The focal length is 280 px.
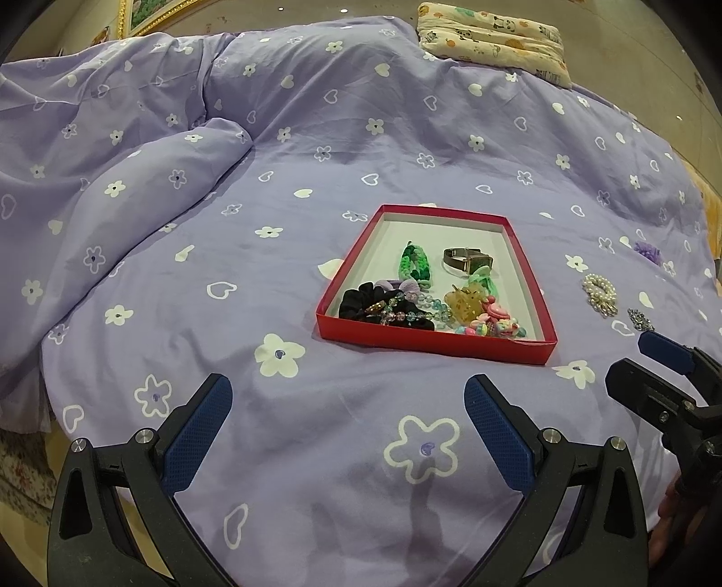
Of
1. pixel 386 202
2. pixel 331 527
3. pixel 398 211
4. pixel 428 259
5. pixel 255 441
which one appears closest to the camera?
pixel 331 527

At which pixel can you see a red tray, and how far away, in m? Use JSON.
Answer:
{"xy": [432, 347], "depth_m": 0.214}

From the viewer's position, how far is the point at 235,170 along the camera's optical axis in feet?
2.05

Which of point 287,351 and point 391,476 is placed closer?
point 391,476

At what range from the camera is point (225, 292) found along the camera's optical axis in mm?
300

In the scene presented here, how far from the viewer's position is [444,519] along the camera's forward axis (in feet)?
0.36

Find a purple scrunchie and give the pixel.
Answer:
(647,252)

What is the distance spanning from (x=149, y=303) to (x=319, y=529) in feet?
1.03

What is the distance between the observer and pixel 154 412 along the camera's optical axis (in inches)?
7.39

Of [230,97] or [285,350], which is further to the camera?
[230,97]

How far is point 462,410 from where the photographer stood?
0.15m

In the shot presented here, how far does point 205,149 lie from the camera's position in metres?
0.52

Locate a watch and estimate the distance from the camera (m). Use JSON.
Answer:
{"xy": [467, 261], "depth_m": 0.303}

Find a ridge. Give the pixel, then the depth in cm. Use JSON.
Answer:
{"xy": [149, 180], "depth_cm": 40.4}

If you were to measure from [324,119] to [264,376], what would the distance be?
2.015ft

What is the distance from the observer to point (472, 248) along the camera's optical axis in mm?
365

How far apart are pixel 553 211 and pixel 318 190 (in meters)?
0.49

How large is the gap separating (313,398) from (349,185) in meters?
0.47

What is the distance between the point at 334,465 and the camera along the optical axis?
141mm

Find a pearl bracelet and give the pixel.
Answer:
(599,291)

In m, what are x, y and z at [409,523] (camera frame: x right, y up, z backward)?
(0.033, -0.122, -0.111)

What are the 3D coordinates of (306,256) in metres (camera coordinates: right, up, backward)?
(-0.054, 0.053, -0.358)
